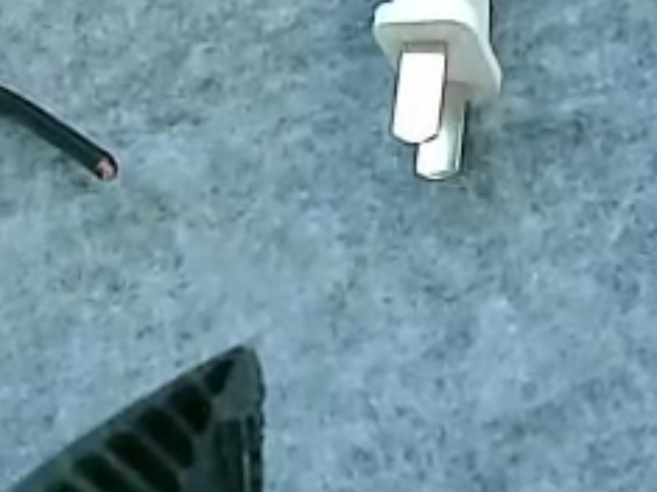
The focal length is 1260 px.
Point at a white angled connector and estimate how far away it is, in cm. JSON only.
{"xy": [429, 29], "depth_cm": 17.2}
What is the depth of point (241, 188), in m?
0.193
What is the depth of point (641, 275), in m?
0.175
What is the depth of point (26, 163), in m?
0.203
